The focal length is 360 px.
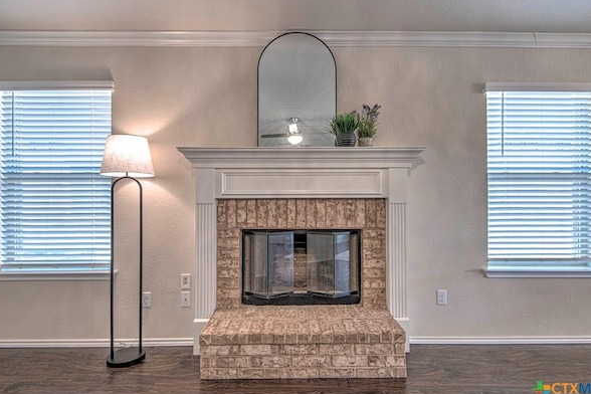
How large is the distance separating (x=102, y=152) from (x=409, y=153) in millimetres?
2330

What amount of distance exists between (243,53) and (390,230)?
1.76 meters

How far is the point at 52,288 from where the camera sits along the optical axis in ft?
9.01

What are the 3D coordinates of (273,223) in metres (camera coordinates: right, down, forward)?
(-0.16, 0.20, 2.63)

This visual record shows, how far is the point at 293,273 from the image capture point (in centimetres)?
275

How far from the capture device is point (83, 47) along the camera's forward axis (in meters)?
2.75

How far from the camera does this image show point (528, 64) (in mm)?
2776

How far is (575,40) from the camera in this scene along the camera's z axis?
2757 mm

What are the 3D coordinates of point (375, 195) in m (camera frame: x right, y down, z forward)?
(0.58, -0.01, 2.58)

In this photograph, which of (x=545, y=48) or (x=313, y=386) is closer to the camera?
(x=313, y=386)

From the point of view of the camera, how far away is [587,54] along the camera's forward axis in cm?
278

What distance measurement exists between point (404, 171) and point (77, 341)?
2.78 m

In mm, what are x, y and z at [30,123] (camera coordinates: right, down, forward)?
(-2045, -571, 2756)

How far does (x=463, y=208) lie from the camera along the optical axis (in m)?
2.77

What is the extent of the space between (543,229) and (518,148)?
67cm

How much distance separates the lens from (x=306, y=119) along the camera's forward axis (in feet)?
8.94

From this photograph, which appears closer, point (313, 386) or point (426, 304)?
point (313, 386)

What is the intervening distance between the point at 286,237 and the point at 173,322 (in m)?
1.10

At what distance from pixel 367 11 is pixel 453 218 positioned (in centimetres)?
167

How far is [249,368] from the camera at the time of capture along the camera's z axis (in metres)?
2.20
